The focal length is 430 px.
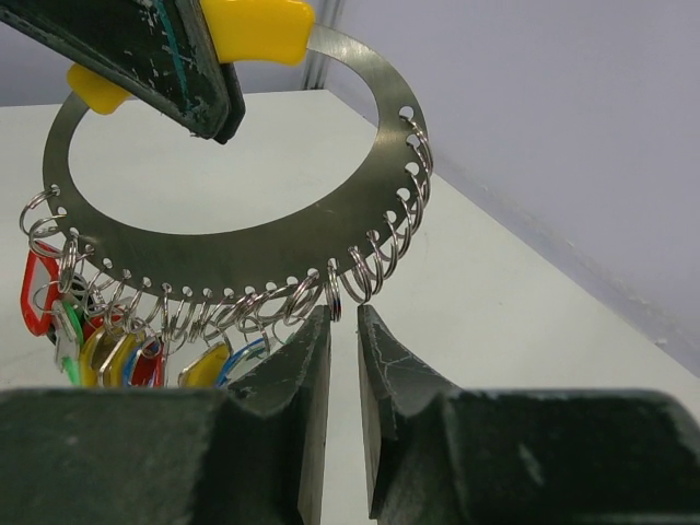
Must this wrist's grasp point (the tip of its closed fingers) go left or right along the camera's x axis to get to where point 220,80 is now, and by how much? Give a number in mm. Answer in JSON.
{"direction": "left", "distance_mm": 34}

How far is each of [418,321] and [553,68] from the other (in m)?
0.39

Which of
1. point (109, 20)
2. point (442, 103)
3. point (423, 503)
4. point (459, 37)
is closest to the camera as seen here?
point (423, 503)

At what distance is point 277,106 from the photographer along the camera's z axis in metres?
0.71

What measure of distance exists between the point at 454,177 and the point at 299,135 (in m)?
0.26

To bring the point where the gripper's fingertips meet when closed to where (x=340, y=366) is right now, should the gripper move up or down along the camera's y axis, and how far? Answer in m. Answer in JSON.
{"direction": "down", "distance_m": 0.073}

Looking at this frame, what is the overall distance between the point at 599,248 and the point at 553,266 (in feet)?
0.21

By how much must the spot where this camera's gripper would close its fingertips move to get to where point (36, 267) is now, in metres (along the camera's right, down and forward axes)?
(-0.125, -0.015, 0.022)

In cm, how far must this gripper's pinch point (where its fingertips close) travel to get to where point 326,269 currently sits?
1.8

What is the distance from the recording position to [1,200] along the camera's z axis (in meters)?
0.40

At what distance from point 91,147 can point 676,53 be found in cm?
66.9

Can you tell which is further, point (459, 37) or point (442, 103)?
point (442, 103)

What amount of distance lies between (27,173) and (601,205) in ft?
2.23

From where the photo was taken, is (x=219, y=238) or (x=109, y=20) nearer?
(x=109, y=20)

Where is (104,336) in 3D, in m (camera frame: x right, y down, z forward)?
(-0.094, 0.028, 0.162)

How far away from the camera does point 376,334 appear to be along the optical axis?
0.11 meters

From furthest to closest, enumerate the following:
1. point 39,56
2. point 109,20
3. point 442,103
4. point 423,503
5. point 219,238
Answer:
point 442,103 > point 39,56 > point 219,238 > point 109,20 > point 423,503

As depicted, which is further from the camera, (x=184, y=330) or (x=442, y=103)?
(x=442, y=103)

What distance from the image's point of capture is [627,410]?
33 mm

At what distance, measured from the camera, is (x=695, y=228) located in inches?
19.76

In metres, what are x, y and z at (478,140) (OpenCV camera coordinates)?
(0.199, -0.191, 0.659)

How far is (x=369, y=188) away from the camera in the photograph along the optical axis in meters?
0.13

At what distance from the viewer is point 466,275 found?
524 mm

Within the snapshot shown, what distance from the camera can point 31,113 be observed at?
1.654ft

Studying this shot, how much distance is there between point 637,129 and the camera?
513 millimetres

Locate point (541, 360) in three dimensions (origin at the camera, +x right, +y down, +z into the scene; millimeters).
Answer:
(205, 103, 453)

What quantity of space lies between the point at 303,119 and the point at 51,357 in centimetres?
51.6
